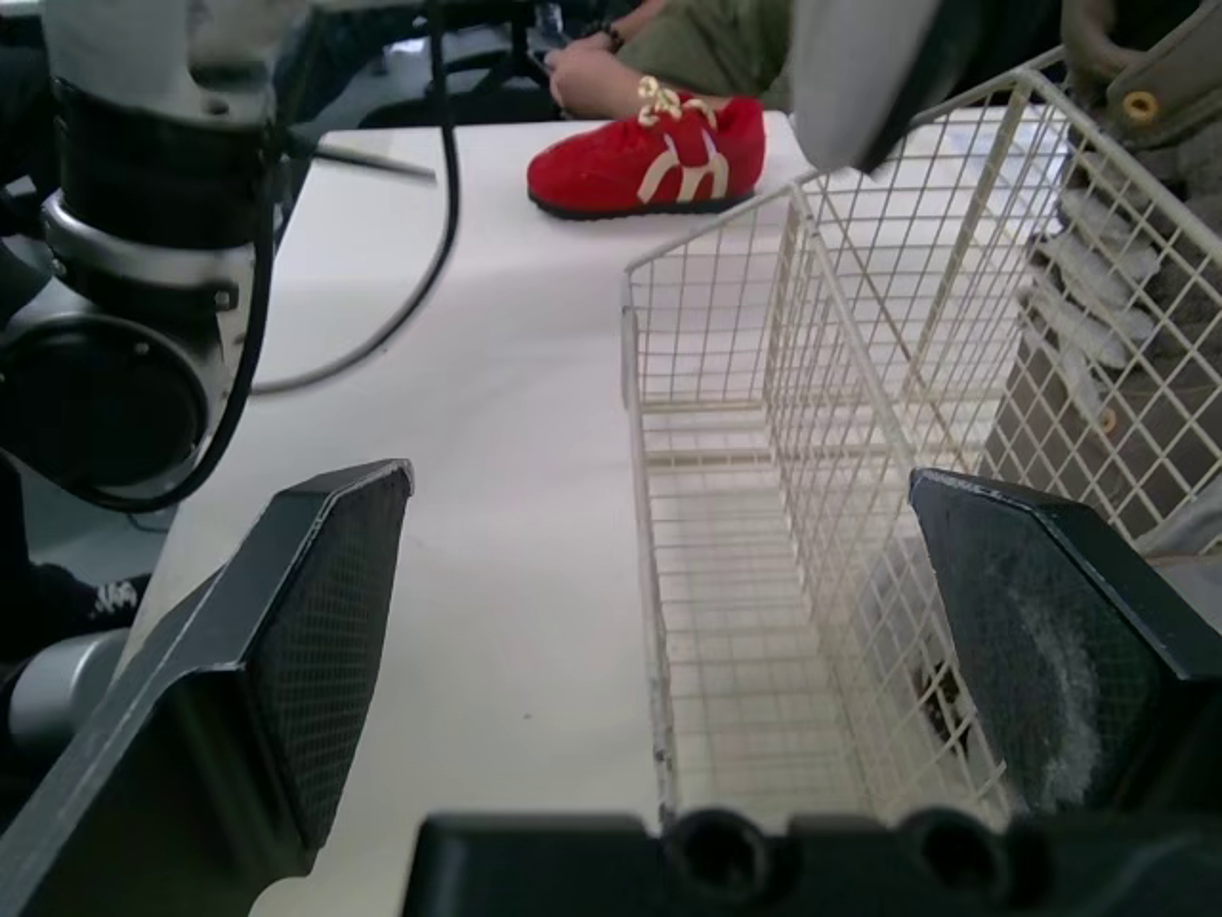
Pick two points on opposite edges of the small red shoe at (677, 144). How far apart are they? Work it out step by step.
True size ≈ 15.2 cm
Edge pixels: (543, 152), (764, 140)
Size in the image = sqrt((764 - 543)^2 + (152 - 140)^2) = 221 px
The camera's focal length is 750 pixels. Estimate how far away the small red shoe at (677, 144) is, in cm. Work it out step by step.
Depth = focal length * true size / size in the image = 750 * 15.2 / 221 = 51.6 cm
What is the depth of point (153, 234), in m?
0.227
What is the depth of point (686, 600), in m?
0.297
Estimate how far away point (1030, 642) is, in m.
0.075
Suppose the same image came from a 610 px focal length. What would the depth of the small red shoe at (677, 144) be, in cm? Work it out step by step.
Depth = focal length * true size / size in the image = 610 * 15.2 / 221 = 42.0 cm
